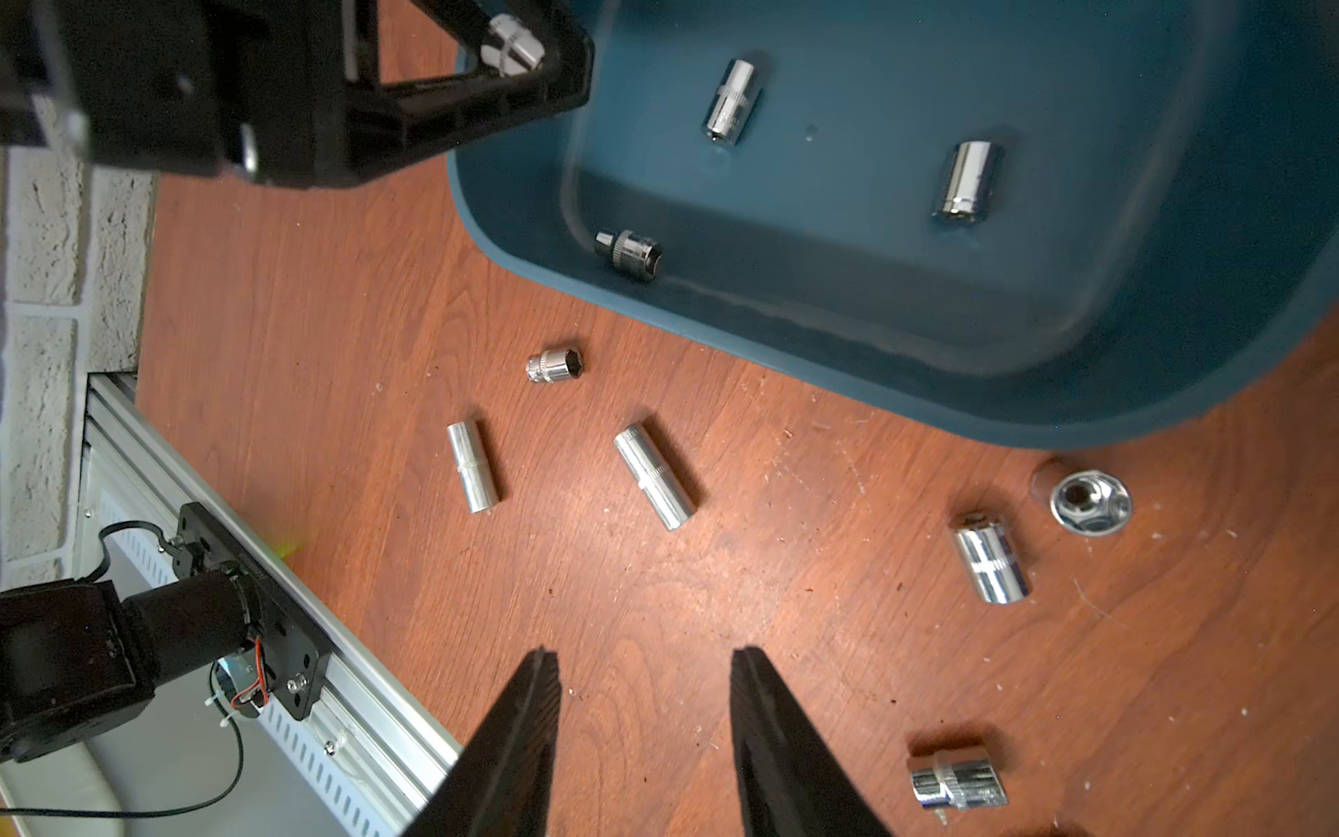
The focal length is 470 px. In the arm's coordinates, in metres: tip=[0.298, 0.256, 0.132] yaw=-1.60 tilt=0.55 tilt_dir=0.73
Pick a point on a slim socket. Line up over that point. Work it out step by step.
Slim socket: at (467, 446)
Going straight down, the gripper lands at: (762, 519)
Offset right in the image ≈ -0.159 m
Offset up in the image ≈ 0.021 m
Image right, in the arm's axes = (cos(yaw), sin(yaw)) = (cos(-1.60), sin(-1.60)) = (-0.029, -1.000)
Image up, in the arm's axes = (-sin(yaw), cos(yaw)) = (1.000, -0.029)
Move = offset right · image right + offset up · image up = -0.159 · (-0.029, -1.000) + 0.021 · (1.000, -0.029) = (0.026, 0.158) m
Goal = tip + move = (0.298, 0.256) + (0.026, 0.158) = (0.324, 0.414) m
Distance to move = √(0.026² + 0.158²) = 0.160 m
Lined up already (within 0.02 m)? 0.160 ≥ 0.02, so no
